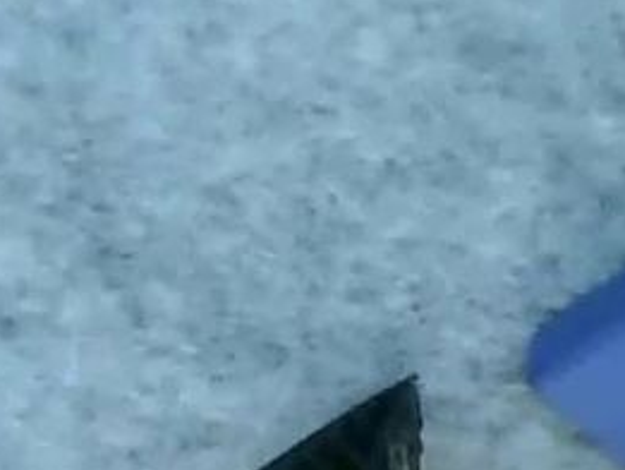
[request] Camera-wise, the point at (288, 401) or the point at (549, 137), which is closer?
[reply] the point at (549, 137)
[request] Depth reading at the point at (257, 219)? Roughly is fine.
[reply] about 111 millimetres
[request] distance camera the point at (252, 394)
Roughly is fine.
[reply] about 125 millimetres
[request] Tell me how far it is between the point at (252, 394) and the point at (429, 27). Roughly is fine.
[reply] about 50 millimetres
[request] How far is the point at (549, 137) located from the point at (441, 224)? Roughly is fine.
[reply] about 15 millimetres
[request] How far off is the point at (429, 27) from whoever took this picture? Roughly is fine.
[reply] about 95 millimetres
